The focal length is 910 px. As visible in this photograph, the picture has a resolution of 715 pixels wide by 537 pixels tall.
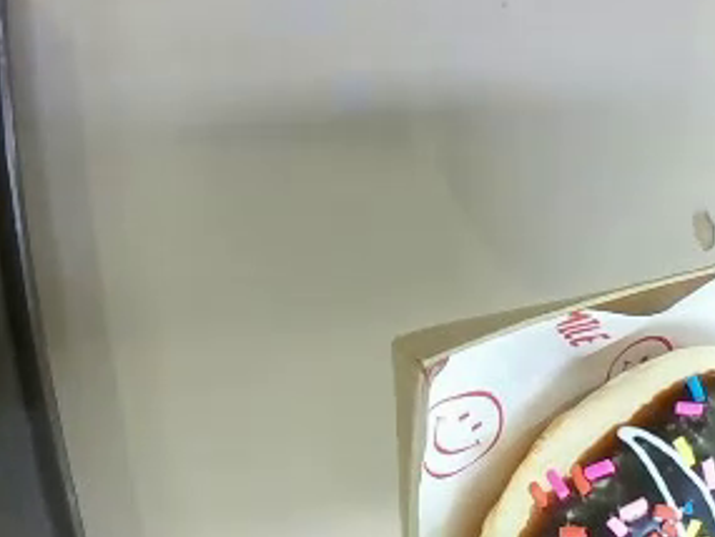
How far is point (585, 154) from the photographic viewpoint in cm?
33.9

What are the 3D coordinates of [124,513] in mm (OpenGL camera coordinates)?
(-94, -95, -344)

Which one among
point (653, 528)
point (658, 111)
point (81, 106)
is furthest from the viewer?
point (658, 111)

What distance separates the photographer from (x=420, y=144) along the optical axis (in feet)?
1.084

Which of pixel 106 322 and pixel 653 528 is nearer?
pixel 653 528

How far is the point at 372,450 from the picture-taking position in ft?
1.157

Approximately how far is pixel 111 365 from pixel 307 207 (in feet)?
0.307

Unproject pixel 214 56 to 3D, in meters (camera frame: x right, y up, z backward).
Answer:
(-0.051, 0.075, -0.313)

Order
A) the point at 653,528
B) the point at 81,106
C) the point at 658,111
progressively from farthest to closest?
the point at 658,111 > the point at 81,106 > the point at 653,528

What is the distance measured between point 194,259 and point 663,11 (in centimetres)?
20.2

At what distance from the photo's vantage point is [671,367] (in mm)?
161

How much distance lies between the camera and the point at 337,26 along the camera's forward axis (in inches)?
12.49

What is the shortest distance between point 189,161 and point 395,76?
7.9 cm

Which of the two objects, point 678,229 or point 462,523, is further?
point 678,229

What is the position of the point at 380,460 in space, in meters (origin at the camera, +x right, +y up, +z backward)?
(0.009, -0.076, -0.354)

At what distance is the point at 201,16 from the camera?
1.018ft

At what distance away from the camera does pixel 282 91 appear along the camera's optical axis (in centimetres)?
31.9

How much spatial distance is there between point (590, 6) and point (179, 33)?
0.151 meters

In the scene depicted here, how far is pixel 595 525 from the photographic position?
15.0 centimetres

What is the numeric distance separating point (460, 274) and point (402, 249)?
0.025 metres

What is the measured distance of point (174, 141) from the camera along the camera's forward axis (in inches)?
12.51

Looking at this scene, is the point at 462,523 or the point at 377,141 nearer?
the point at 462,523

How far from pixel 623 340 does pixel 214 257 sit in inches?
7.73
